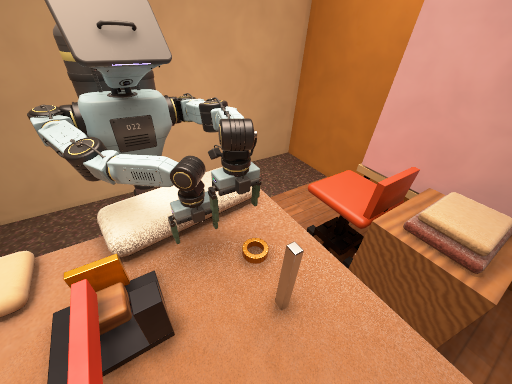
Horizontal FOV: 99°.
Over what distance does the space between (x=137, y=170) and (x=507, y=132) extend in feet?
5.33

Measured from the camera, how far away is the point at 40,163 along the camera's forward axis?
1.69 metres

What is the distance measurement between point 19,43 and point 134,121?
1285 mm

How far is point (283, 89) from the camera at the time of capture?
254.4 centimetres

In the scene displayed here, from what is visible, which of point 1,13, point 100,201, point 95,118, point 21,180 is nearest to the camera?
point 95,118

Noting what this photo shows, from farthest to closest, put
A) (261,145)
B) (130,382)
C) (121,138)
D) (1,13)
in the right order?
1. (261,145)
2. (1,13)
3. (121,138)
4. (130,382)

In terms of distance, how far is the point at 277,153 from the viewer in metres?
3.04

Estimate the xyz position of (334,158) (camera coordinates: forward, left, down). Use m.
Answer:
(2.489, -0.892, -0.381)

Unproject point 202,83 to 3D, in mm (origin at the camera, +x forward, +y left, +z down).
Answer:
(2025, 495, -1003)

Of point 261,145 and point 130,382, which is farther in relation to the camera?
point 261,145

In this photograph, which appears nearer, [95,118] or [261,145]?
[95,118]

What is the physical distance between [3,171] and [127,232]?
1779mm

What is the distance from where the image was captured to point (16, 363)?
437mm

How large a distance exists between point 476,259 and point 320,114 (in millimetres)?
1995

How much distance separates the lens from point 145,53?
68.5 cm

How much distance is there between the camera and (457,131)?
122.2 centimetres

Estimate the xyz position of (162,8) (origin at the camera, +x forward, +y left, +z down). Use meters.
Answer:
(1.603, 0.684, -1.343)

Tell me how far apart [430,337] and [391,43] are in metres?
1.98

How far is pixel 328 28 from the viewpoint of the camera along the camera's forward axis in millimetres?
2115

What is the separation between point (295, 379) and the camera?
1.449 ft

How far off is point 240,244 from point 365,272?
852 mm

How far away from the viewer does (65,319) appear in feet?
1.60
